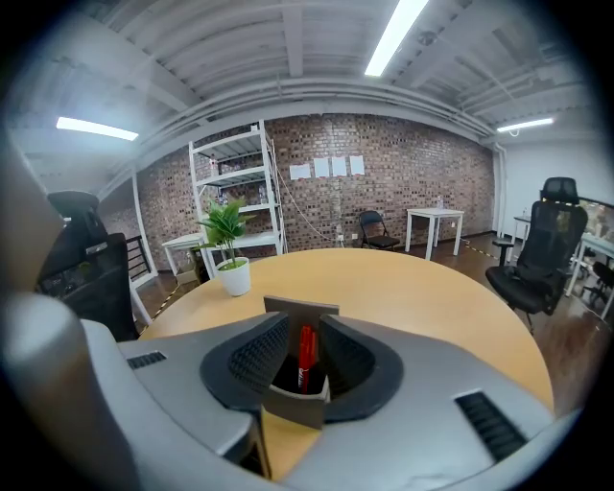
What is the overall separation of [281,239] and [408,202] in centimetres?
219.2

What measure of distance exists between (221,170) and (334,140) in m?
1.802

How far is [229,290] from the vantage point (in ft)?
1.358

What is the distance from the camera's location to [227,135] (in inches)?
71.21

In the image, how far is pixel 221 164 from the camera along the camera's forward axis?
6.305ft

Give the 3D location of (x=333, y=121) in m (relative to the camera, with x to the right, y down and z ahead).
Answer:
(0.441, -1.872, 1.787)

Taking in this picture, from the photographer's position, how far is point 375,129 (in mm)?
1812

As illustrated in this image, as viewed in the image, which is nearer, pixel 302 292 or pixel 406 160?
pixel 302 292

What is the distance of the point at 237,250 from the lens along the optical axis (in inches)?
91.24

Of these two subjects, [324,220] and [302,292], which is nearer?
[302,292]

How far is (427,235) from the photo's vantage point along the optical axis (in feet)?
7.341

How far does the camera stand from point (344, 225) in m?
2.193

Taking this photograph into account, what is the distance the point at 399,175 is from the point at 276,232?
216.3 centimetres

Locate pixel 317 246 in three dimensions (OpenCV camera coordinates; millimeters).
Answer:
(203, 44, 2299)

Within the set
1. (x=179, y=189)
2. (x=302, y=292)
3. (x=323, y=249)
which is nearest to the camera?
(x=302, y=292)

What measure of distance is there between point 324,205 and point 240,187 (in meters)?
1.331

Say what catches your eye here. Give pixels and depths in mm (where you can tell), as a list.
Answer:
- red marker (305, 357): 126 mm
- holder (297, 408)

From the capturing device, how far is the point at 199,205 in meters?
1.537
